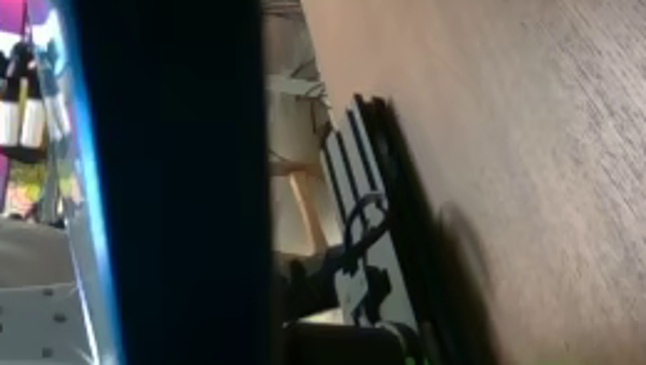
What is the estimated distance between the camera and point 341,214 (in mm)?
534

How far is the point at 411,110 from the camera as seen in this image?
514mm

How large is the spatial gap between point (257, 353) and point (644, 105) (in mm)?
329

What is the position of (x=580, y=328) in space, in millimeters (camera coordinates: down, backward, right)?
(61, -364, 104)

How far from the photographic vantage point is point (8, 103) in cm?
205.2

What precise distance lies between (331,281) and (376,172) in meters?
0.07

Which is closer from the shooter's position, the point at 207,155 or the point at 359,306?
the point at 207,155

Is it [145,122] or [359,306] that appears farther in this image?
[359,306]

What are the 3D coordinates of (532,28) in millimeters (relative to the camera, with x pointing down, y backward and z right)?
(-75, -416, 98)

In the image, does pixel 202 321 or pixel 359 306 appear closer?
pixel 202 321

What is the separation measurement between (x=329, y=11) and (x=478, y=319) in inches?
12.15

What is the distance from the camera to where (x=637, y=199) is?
345 millimetres

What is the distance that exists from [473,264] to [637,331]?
0.11 metres

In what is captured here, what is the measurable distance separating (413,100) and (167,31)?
48.0 centimetres

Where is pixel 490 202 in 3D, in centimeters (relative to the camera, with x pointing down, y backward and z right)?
(1.0, -43.0, 8.1)

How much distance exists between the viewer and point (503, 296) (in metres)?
0.41

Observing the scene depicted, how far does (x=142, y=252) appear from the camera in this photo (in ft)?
0.14

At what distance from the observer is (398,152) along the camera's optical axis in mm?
518

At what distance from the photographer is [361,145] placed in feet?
1.74

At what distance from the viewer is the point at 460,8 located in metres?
0.47

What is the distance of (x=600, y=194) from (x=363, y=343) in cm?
12.9
